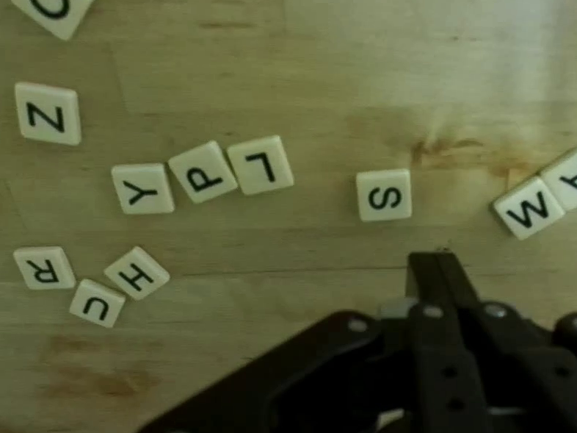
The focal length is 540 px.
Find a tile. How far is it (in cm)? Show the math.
Pixel: (258, 156)
Endpoints: (234, 172), (287, 159)
Span in the image = sqrt((287 - 234)^2 + (172 - 159)^2) = 55 px
Physical span: about 1.9 cm
Depth = focal length * physical span / span in the image = 540 * 1.9 / 55 = 18.7 cm
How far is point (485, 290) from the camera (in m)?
0.22
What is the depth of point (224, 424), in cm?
9.0
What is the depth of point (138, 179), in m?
0.19
